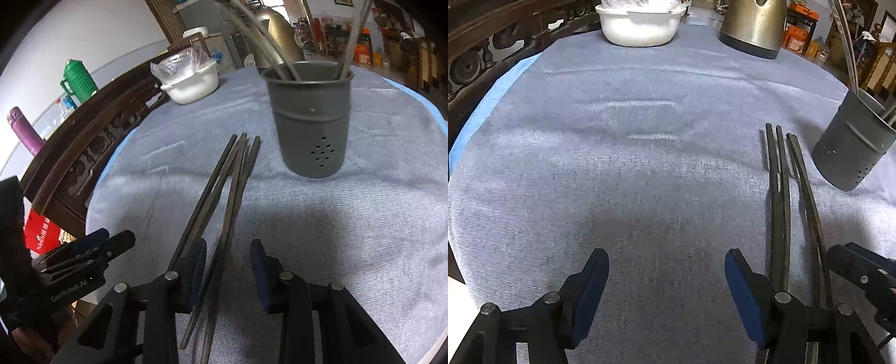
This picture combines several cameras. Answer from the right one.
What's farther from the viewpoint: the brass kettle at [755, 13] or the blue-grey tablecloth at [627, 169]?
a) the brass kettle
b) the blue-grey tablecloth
a) the brass kettle
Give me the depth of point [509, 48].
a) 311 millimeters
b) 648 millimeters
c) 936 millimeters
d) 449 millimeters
a) 311 millimeters
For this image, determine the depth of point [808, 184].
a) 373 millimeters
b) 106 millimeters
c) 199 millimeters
c) 199 millimeters
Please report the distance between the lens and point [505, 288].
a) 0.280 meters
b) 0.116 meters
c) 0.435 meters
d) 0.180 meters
b) 0.116 meters
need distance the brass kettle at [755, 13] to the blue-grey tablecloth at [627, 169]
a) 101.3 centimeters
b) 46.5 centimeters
b) 46.5 centimeters
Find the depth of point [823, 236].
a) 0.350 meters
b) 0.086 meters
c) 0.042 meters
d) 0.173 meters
d) 0.173 meters
